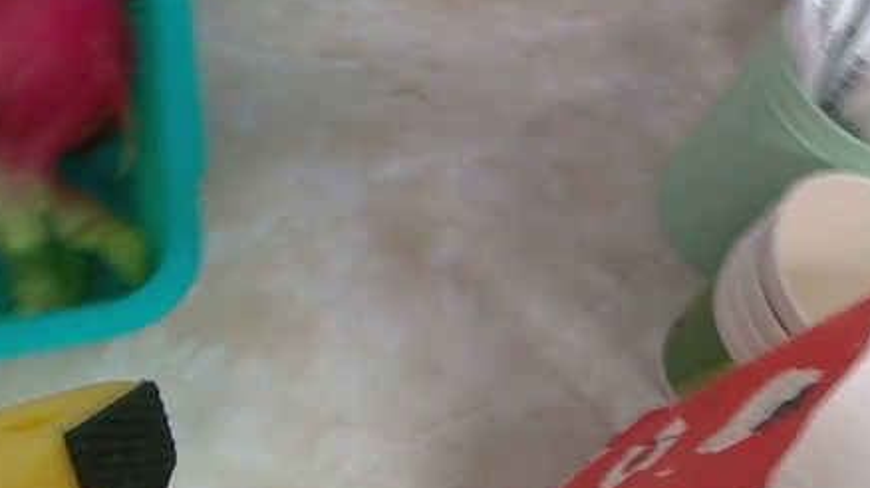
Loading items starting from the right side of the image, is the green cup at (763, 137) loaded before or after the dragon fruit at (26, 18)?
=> before
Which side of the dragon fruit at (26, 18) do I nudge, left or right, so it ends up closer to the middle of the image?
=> left
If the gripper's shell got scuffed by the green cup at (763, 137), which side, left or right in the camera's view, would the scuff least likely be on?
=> left
